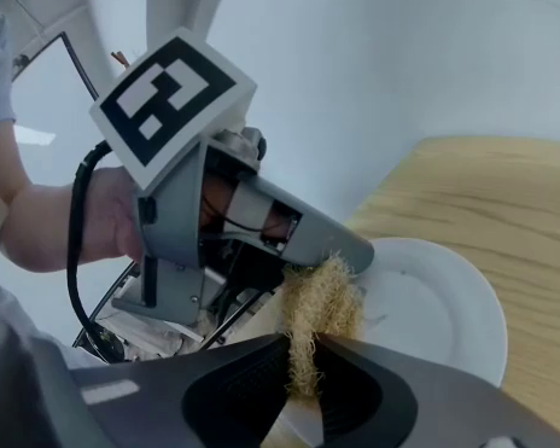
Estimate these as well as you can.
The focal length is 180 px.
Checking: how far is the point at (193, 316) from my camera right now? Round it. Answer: 12 centimetres
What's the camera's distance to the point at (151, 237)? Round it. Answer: 9 centimetres
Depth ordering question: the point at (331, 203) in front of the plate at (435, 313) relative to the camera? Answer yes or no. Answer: no
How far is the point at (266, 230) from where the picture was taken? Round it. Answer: 11 centimetres
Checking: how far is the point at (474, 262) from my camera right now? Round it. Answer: 8 centimetres
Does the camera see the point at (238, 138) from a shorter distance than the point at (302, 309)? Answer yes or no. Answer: no
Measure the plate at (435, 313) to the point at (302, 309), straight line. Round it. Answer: 8 centimetres
